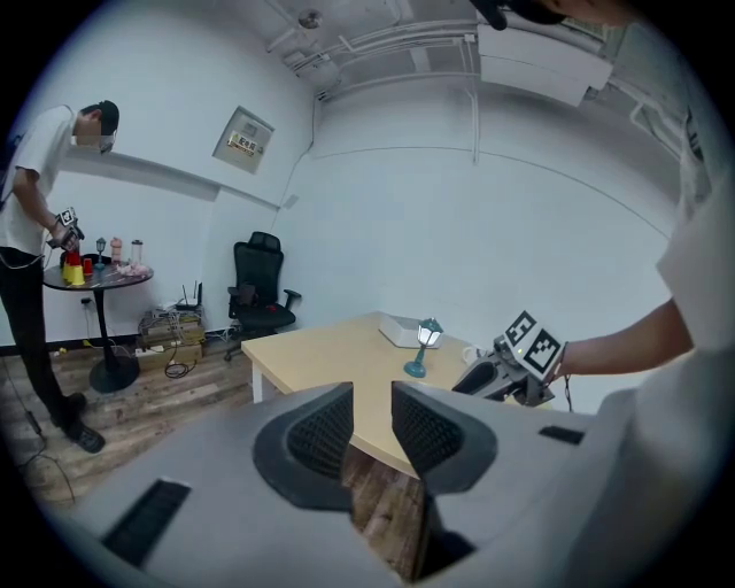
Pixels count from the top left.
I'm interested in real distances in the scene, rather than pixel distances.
- est. distance point [350, 156] to point [283, 330]: 1.93 m
- sensor-to-point [227, 258] distance: 1.40 m
- point [314, 178] distance from lens: 1.60 m
- point [361, 365] observed depth: 0.50 m
- point [286, 187] depth value: 1.66 m
- viewer distance to point [489, 167]: 0.92 m
